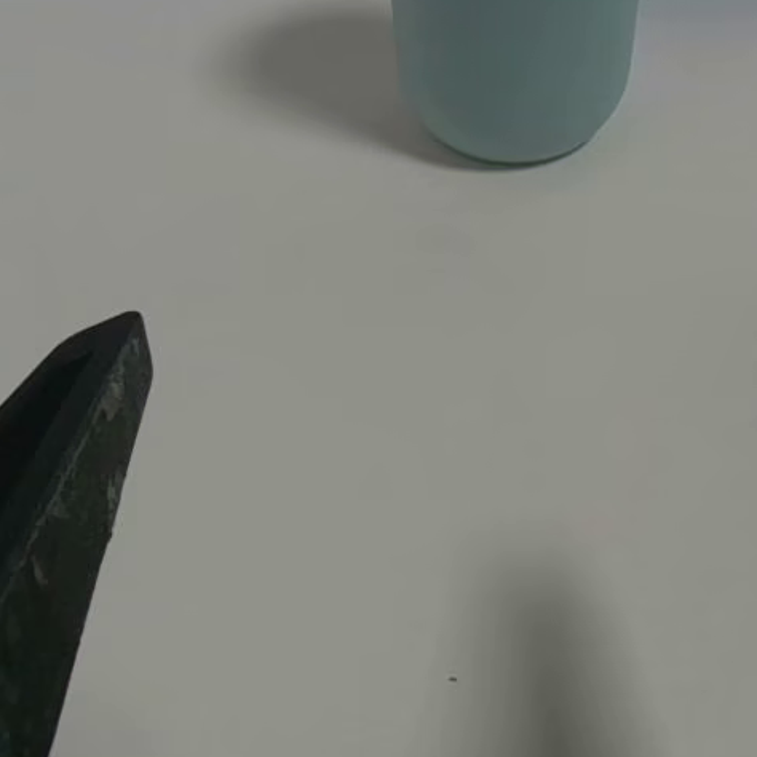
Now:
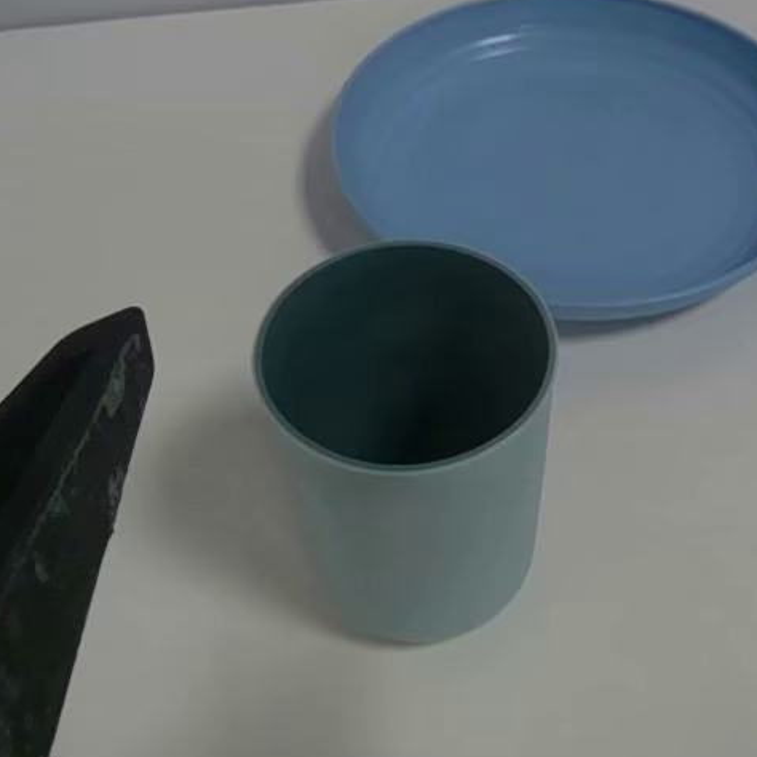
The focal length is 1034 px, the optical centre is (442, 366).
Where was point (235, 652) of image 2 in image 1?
[303, 175]
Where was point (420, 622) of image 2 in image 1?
[498, 124]
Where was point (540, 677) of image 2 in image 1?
[620, 205]
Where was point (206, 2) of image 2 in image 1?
out of view
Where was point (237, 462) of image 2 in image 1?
[321, 54]
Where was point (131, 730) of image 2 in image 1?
[190, 221]
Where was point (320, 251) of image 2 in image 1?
out of view
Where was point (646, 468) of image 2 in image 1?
[742, 73]
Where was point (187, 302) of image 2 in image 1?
out of view
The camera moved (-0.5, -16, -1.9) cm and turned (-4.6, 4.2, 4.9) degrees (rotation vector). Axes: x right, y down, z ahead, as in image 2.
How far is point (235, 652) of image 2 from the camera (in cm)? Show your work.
Match in image 1: (303, 175)
Lens distortion: small
Without the rotation = (303, 175) rotated by (4.6, -4.2, -4.9) degrees = (202, 101)
Parallax in y = 101 − 652 = -551 px
Pixels from centre = 101 − 366 = -265 px
Depth = (focal length × move down − pixels from centre × move ahead) / parallax = (1034 × (-16) − (-265) × (-1.9)) / (-551) = (-16544 − 503.5) / (-551) = -17047.5 / (-551) = 30.9 cm
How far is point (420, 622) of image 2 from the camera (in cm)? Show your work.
Match in image 1: (498, 124)
Lens distortion: small
Without the rotation = (498, 124) rotated by (4.6, -4.2, -4.9) degrees = (398, 34)
Parallax in y = 34 − 622 = -588 px
Pixels from centre = 34 − 366 = -332 px
Depth = (focal length × move down − pixels from centre × move ahead) / parallax = (1034 × (-16) − (-332) × (-1.9)) / (-588) = (-16544 − 630.8) / (-588) = -17174.8 / (-588) = 29.2 cm
